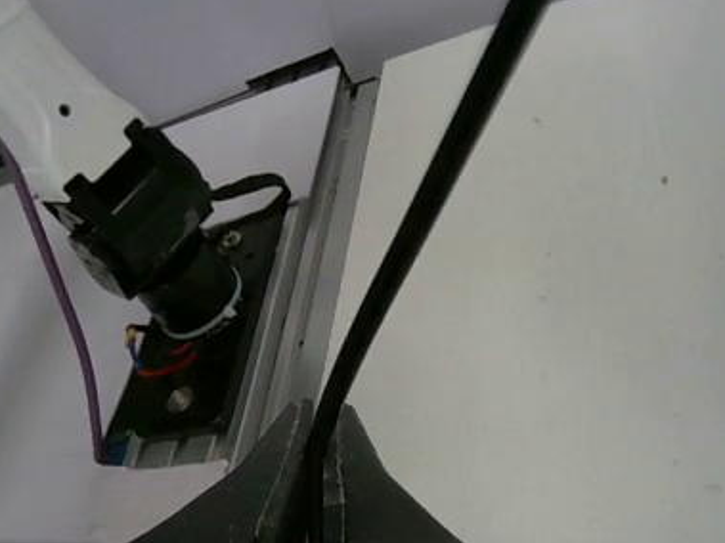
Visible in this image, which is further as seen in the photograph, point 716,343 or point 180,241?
point 180,241

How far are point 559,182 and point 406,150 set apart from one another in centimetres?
13.9

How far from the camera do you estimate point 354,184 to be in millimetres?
592

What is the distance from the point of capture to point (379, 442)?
0.396 meters

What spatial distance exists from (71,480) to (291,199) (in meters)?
0.263

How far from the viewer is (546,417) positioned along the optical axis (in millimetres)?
364

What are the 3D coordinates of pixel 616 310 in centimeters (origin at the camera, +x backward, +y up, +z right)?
(-39.3, -2.1, 13.3)

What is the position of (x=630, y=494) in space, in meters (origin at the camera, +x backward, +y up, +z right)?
(-0.320, -0.097, 0.117)

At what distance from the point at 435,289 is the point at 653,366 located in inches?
5.64

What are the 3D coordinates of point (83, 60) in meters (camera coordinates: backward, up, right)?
(-0.771, 0.212, -0.282)

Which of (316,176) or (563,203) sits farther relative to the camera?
(316,176)

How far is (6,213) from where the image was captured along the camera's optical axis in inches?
33.18

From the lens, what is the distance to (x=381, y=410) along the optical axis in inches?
16.20

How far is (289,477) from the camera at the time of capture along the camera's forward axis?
10.2 cm

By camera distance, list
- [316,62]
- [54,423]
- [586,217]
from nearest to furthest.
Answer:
[586,217] < [54,423] < [316,62]

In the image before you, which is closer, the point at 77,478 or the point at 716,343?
the point at 716,343

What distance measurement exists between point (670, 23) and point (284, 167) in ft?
1.021

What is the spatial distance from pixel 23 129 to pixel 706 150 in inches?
15.00

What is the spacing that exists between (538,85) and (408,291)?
20.5 centimetres

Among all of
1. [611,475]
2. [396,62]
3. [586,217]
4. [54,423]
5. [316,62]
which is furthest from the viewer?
[316,62]

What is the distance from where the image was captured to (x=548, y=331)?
1.317 ft

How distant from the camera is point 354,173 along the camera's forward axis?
60.3 centimetres

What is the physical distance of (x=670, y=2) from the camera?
1.869 feet
